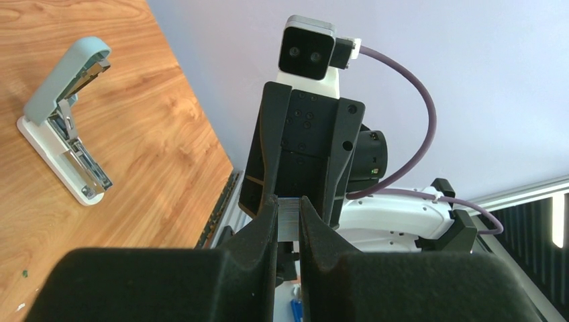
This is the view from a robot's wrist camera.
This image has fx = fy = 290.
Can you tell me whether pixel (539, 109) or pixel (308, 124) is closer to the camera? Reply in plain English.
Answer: The closer one is pixel (308, 124).
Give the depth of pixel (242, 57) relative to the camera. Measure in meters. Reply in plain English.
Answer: Its depth is about 0.641 metres.
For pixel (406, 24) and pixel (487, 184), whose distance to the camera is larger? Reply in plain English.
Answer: Pixel (487, 184) lies farther out.
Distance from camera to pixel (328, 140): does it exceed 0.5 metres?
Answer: nope
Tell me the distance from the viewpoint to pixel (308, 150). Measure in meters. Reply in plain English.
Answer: Somewhere near 0.228 metres.
